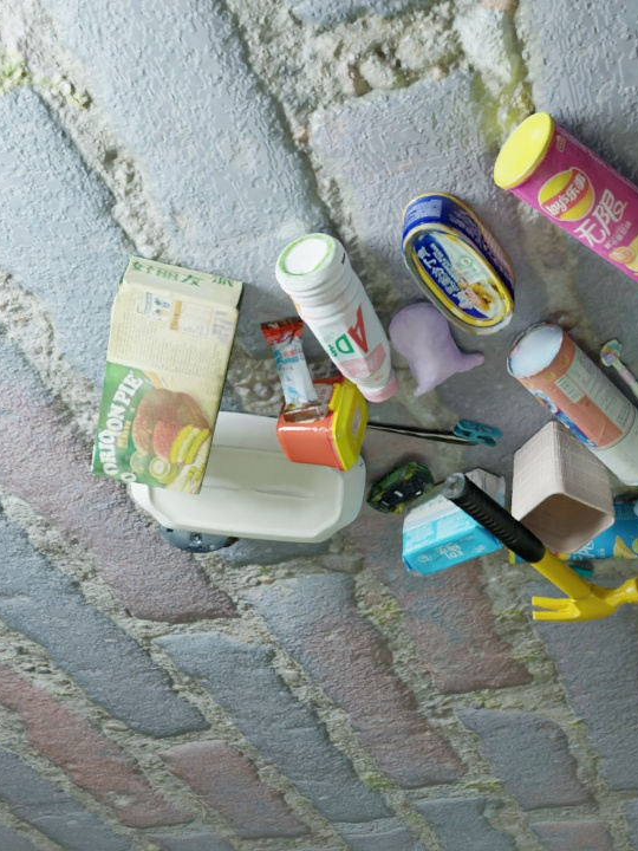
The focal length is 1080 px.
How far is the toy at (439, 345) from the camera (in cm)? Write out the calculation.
Edge pixels: (409, 304), (448, 379)
Real size: about 8.5 cm
Apparent size = sqrt((448 - 409)^2 + (379 - 304)^2) = 85 px
Depth = focal length * real size / apparent size = 1080 * 8.5 / 85 = 108.0 cm
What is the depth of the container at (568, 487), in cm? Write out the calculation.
Edge pixels: (520, 448), (603, 531)
Real size: about 13.2 cm
Apparent size = sqrt((603 - 520)^2 + (531 - 448)^2) = 117 px
Depth = focal length * real size / apparent size = 1080 * 13.2 / 117 = 121.8 cm
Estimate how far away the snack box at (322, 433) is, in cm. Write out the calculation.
Edge pixels: (339, 375), (339, 470)
Real size: about 10.1 cm
Apparent size = 470 - 375 = 95 px
Depth = focal length * real size / apparent size = 1080 * 10.1 / 95 = 114.8 cm
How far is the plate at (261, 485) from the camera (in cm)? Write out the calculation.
Edge pixels: (129, 485), (360, 511)
Real size: about 26.3 cm
Apparent size = sqrt((360 - 129)^2 + (511 - 485)^2) = 232 px
Depth = focal length * real size / apparent size = 1080 * 26.3 / 232 = 122.4 cm
